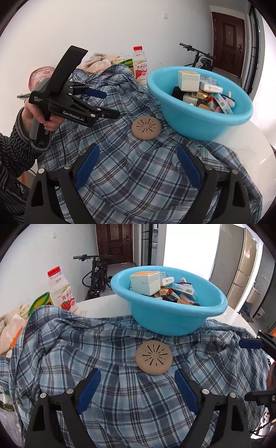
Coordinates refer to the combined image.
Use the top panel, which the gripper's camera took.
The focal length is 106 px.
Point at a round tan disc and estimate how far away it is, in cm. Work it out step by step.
Pixel: (146, 127)
Edge pixels: (131, 126), (161, 129)
Apparent span = √((161 − 131)² + (129 − 126)²) = 30 px
True span ≈ 8.1 cm
Distance = focal length × true span ÷ apparent span = 106 × 8.1 ÷ 30 = 28.6 cm
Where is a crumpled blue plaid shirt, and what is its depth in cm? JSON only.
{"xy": [138, 181], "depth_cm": 19.0}
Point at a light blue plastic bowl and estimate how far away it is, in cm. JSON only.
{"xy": [198, 127], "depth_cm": 18.2}
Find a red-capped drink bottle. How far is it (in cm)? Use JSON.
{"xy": [140, 65], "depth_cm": 43.6}
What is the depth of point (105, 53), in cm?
72.1
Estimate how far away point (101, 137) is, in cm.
28.9
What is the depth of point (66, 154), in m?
0.246
